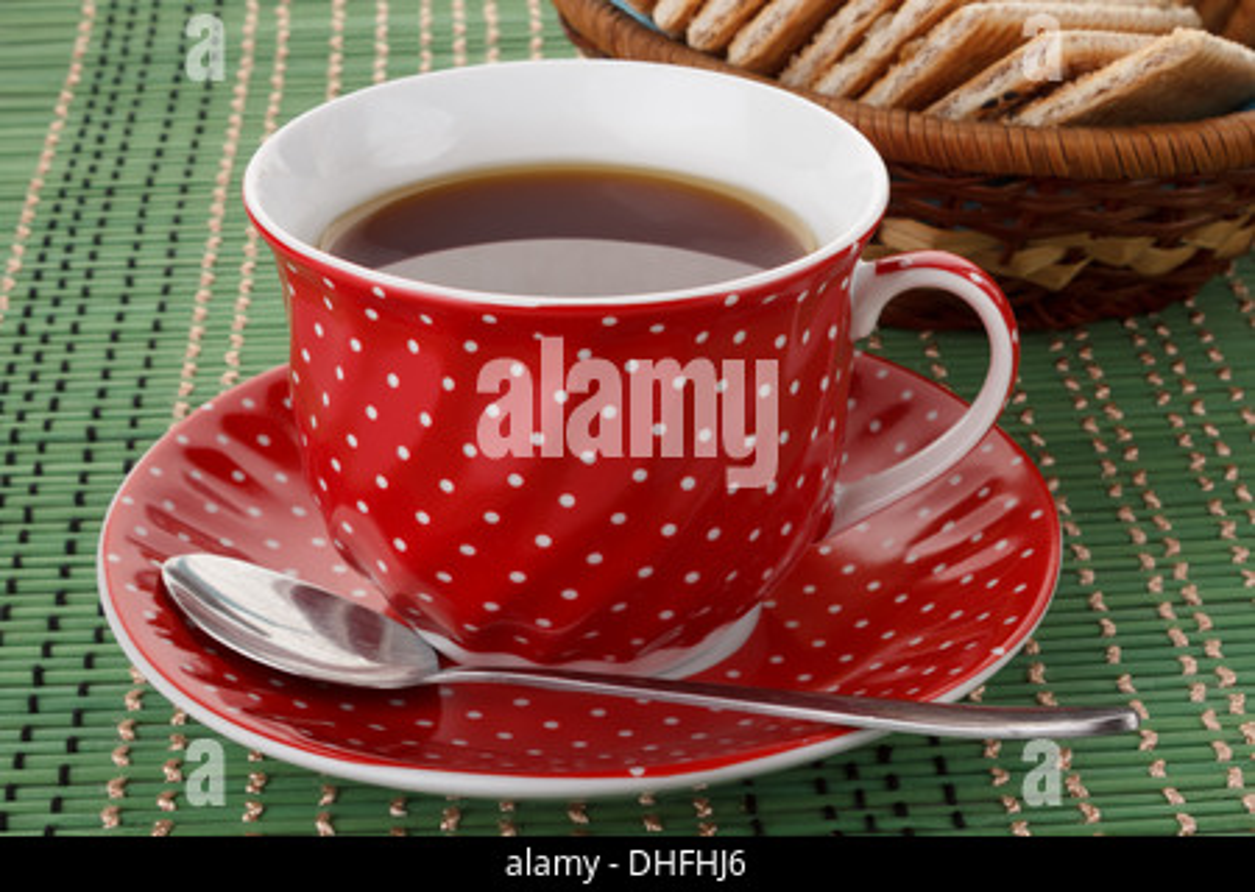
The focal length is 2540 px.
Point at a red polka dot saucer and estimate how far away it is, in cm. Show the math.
Pixel: (553, 742)
Endpoints: (118, 625), (1047, 600)
Size in the image = √((1047 − 118)² + (625 − 600)²) = 929 px
Real size ≈ 13.7 cm
Distance = focal length × real size ÷ size in the image = 2540 × 13.7 ÷ 929 = 37.5 cm
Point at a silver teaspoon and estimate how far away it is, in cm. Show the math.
Pixel: (405, 656)
Endpoints: (179, 606), (1133, 723)
Size in the image = √((1133 − 179)² + (723 − 606)²) = 961 px
Real size ≈ 13.8 cm
Distance = focal length × real size ÷ size in the image = 2540 × 13.8 ÷ 961 = 36.5 cm
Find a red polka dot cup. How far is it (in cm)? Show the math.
Pixel: (592, 391)
Endpoints: (291, 324), (988, 425)
Size in the image = √((988 − 291)² + (425 − 324)²) = 704 px
Real size ≈ 9.9 cm
Distance = focal length × real size ÷ size in the image = 2540 × 9.9 ÷ 704 = 35.7 cm
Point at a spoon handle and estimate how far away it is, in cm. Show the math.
Pixel: (821, 706)
Endpoints: (436, 673), (1133, 728)
Size in the image = √((1133 − 436)² + (728 − 673)²) = 699 px
Real size ≈ 9.4 cm
Distance = focal length × real size ÷ size in the image = 2540 × 9.4 ÷ 699 = 34.2 cm
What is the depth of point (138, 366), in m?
0.455
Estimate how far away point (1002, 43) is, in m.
0.438
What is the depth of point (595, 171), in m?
0.409
